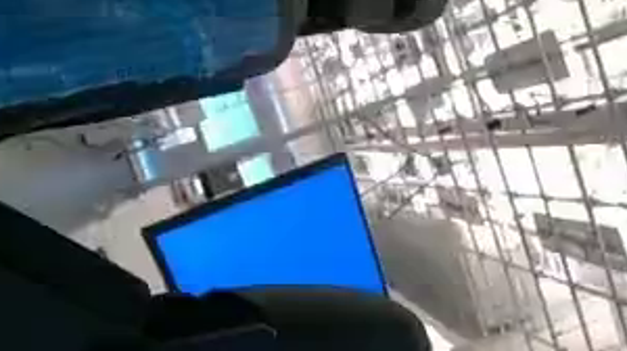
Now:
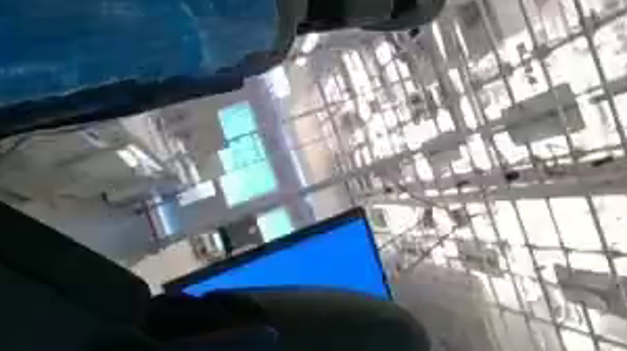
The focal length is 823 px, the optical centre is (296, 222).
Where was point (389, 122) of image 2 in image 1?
[372, 67]
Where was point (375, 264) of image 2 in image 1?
[357, 210]
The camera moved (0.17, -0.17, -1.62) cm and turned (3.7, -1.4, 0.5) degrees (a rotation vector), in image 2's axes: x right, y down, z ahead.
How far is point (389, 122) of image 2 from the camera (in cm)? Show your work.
Same point in image 1: (372, 67)
Lens distortion: small
With the camera's turn undone = (372, 67) rotated by (-3.7, 1.4, -0.5) degrees = (390, 120)
Shift in y = 120 − 122 = -2 px, too small to triangulate
Estimated depth ≈ 632.2 cm
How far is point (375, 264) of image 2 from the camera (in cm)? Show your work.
Same point in image 1: (357, 210)
Lens distortion: small
With the camera's turn undone = (357, 210) rotated by (-3.7, 1.4, -0.5) degrees = (377, 263)
Shift in x = 377 − 375 = 2 px, too small to triangulate
Estimated depth ≈ 140.3 cm
